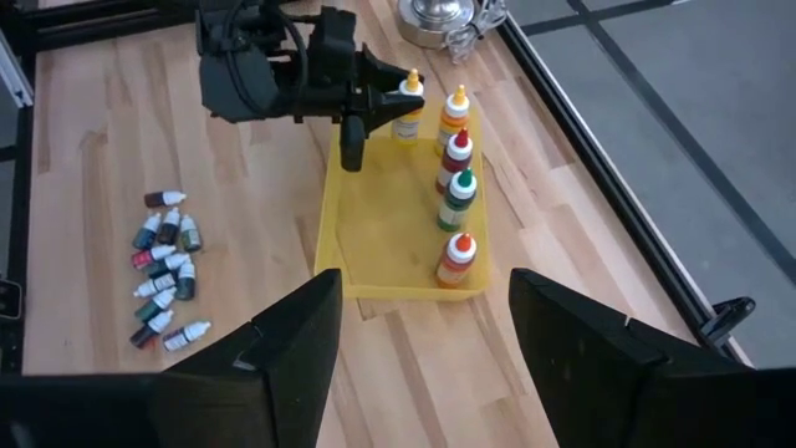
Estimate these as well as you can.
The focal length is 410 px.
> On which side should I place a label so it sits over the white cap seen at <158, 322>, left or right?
Left
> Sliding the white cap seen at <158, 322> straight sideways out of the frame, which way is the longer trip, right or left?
Right
